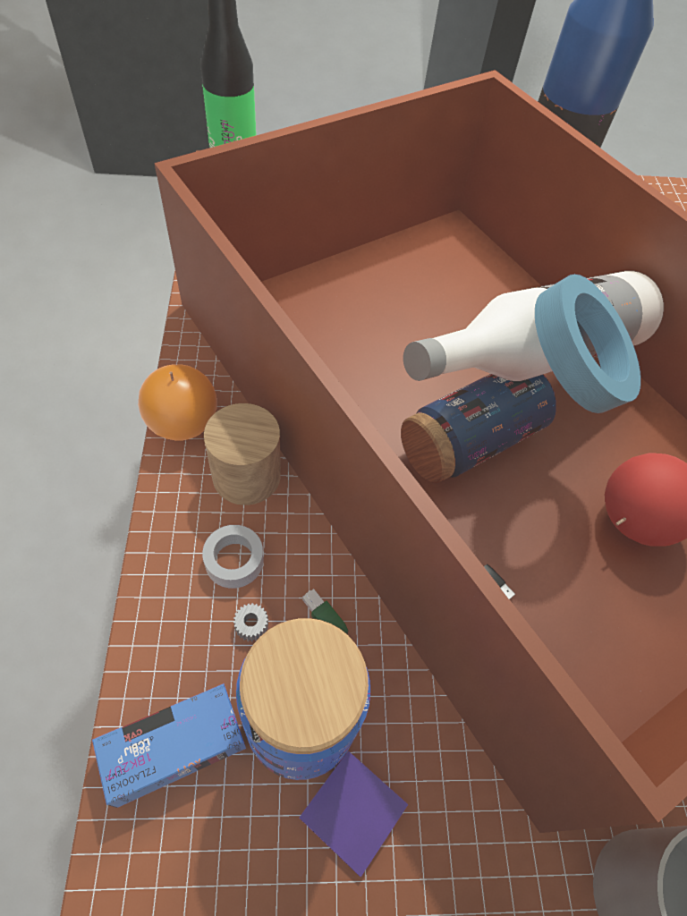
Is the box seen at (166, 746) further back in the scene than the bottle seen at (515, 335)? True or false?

false

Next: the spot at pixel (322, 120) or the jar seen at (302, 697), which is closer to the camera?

the jar seen at (302, 697)

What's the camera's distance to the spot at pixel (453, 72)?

68.3 inches

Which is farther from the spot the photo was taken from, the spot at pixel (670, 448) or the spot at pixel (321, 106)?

the spot at pixel (321, 106)

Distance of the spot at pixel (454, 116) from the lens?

27.4 inches

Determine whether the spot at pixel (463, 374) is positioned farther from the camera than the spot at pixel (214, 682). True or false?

true

